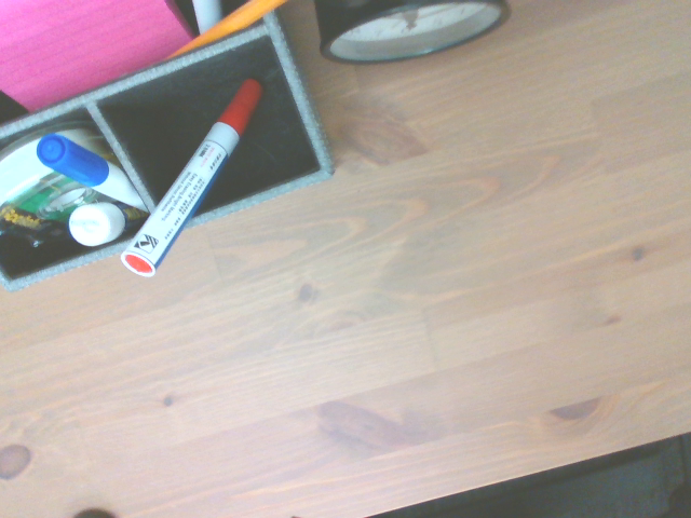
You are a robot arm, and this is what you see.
**Question:** Can you tell how far the low grey felt holder is from the camera (cm)?
**Answer:** Roughly 37.6 cm.

**Question:** What's the depth to the marker @ column 162, row 229 (cm)?
**Answer:** Roughly 28.9 cm.

**Question:** From this photo, how wide is the marker @ column 162, row 229 (cm)?
**Answer:** Roughly 1.4 cm.

